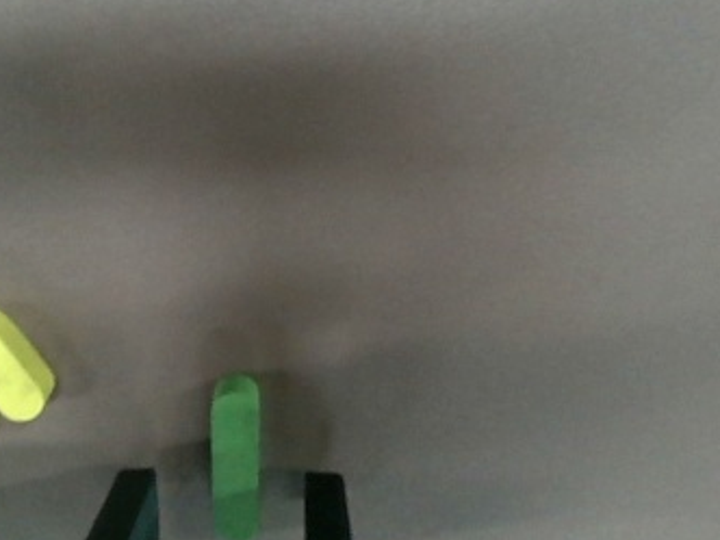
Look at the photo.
The depth of pixel (x=627, y=432) is 17 cm.
The Euclidean distance from pixel (x=103, y=129) to pixel (x=671, y=538) measures 13 cm.
The depth at pixel (x=174, y=536) is 17 cm.
